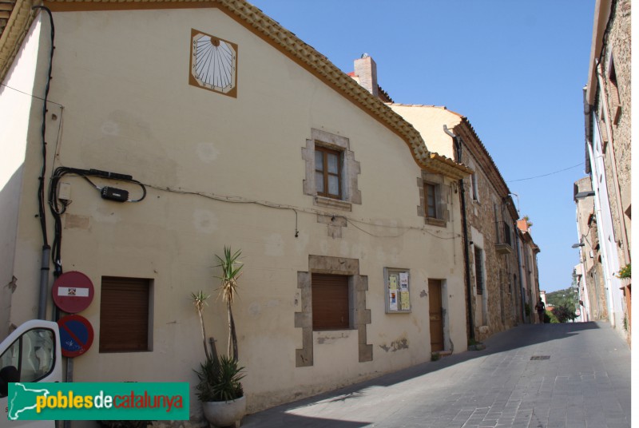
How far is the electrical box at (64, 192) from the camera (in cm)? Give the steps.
Edges: (64, 182), (64, 200)
True size ≈ 23.9 cm
Size in the image = 200 - 182 = 18 px
Focal length ≈ 540 px
Distance = focal length * true size / size in the image = 540 * 23.9 / 18 = 717.0 cm
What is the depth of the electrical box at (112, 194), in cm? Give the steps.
Edges: (100, 191), (128, 197)
True size ≈ 40.9 cm
Size in the image = sqrt((128 - 100)^2 + (197 - 191)^2) = 29 px
Distance = focal length * true size / size in the image = 540 * 40.9 / 29 = 761.6 cm
